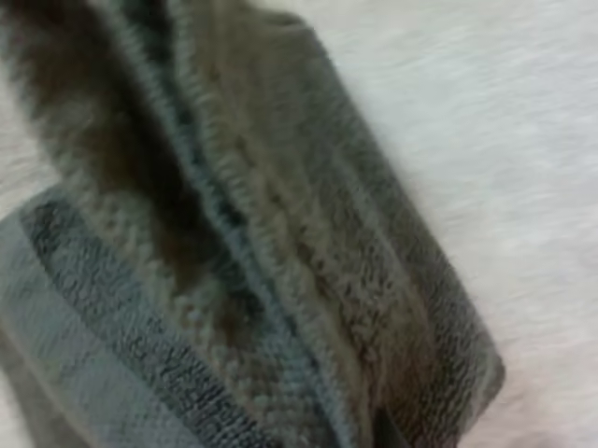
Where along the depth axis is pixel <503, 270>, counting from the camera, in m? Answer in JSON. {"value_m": 0.192}
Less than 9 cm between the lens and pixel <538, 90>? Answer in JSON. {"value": false}
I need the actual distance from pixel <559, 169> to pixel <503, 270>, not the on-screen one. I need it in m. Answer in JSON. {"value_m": 0.037}
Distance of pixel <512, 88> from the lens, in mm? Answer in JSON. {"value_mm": 182}
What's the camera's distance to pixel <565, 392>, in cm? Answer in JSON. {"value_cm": 20.0}
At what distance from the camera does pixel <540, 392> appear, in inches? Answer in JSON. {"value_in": 7.9}
